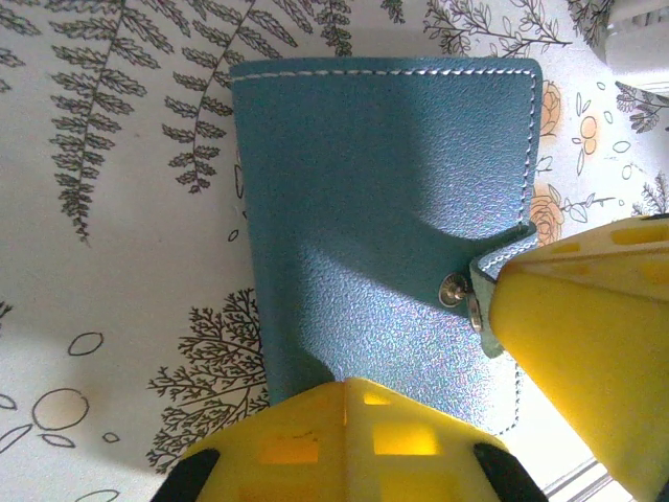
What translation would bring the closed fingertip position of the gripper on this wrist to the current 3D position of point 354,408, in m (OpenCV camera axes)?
(0.001, -0.005, -0.018)

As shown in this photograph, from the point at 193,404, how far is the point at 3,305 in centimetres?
4.2

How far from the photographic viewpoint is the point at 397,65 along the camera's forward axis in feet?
0.265

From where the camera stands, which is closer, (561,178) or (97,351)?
(97,351)

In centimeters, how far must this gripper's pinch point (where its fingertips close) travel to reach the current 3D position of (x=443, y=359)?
2.8

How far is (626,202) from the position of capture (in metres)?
0.161

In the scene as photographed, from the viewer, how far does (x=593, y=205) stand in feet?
0.495

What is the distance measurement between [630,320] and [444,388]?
5.5 centimetres

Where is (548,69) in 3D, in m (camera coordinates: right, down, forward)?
(0.066, -0.057, 0.127)

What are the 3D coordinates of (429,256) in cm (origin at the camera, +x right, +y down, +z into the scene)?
(2.1, 0.1, 9.4)

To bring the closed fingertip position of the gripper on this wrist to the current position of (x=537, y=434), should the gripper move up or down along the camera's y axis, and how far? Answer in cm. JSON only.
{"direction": "down", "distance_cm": 3.9}

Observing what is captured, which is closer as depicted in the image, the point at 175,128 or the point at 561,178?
the point at 175,128

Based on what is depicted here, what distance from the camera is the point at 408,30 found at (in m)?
0.101

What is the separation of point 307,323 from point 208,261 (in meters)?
0.025

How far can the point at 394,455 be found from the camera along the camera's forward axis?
6.1cm

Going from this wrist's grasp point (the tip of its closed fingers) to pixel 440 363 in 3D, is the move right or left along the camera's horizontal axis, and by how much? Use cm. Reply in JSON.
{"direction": "right", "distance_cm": 2.4}

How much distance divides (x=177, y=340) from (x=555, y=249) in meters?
0.083

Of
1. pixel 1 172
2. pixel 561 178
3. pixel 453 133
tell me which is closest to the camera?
pixel 1 172

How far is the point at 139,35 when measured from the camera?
7.5 cm

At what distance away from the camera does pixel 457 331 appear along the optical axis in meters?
0.103

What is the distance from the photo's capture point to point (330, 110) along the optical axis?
0.255ft

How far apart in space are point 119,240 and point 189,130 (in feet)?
0.084

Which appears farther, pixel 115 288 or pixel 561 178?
pixel 561 178

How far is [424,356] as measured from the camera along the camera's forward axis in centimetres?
10.1

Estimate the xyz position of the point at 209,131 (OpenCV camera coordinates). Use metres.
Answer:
(-0.026, -0.025, 0.083)

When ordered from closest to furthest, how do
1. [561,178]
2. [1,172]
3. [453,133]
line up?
[1,172], [453,133], [561,178]

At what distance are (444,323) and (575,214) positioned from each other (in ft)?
0.267
